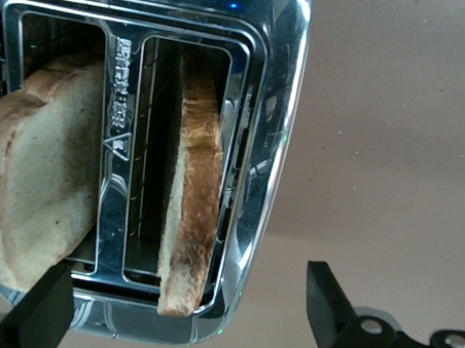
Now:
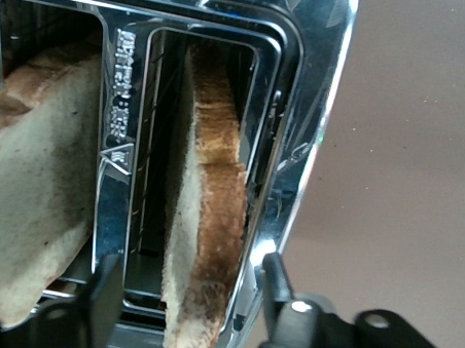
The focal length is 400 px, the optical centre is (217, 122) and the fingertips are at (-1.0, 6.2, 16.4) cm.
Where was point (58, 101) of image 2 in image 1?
[68, 98]
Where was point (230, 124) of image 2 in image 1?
[212, 116]
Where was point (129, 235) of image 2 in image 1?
[128, 218]
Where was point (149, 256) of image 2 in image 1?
[148, 241]
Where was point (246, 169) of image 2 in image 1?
[223, 152]
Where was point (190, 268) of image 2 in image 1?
[176, 232]
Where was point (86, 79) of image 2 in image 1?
[92, 82]
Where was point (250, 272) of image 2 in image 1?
[234, 247]
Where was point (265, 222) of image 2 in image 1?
[245, 201]
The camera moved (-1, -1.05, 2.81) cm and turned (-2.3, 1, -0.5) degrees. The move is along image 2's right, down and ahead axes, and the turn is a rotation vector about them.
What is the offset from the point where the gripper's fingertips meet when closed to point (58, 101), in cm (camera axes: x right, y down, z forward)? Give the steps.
Same point in image 1: (68, 98)
Lens distortion: small
Corrected for the turn = (68, 98) rotated by (2.3, -1, 0.5) degrees = (60, 80)
Shift in y = 80 − 101 = -21 px
Pixels from centre = 80 − 122 = -42 px
Depth = (focal length × move down − pixels from centre × move ahead) / shift = (400 × (-1.05) − (-42) × 2.81) / (-21) = (-420 − (-118.02)) / (-21) = -301.98 / (-21) = 14.4 cm
Right of the camera = (x − centre x) × depth / focal length = (58 − 217) × 14.4 / 400 = -5.7 cm
Down from the camera = (y − centre y) × depth / focal length = (101 − 122) × 14.4 / 400 = -0.8 cm
Offset = (right, down, depth) − fingertips = (-5.7, -0.8, 14.4) − (-1.0, 6.2, 16.4) = (-4.7, -7.0, -2.0) cm
If I closed now, would that point be between the fingertips? no
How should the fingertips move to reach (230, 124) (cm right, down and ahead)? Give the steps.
Same point in image 1: (212, 116)
Lens distortion: small
Corrected for the turn = (212, 116) rotated by (2.3, -1, 0.5) degrees = (205, 100)
Shift in x = 205 − 230 = -25 px
Pixels from centre = 205 − 217 = -12 px
Depth = (focal length × move right − pixels from centre × move ahead) / shift = (400 × (-1) − (-12) × 2.81) / (-25) = (-400 − (-33.72)) / (-25) = -366.28 / (-25) = 14.7 cm
Right of the camera = (x − centre x) × depth / focal length = (230 − 217) × 14.7 / 400 = 0.5 cm
Down from the camera = (y − centre y) × depth / focal length = (124 − 122) × 14.7 / 400 = 0.1 cm
Offset = (right, down, depth) − fingertips = (0.5, 0.1, 14.7) − (-1.0, 6.2, 16.4) = (1.5, -6.1, -1.7) cm
If I closed now, would that point be between the fingertips? no
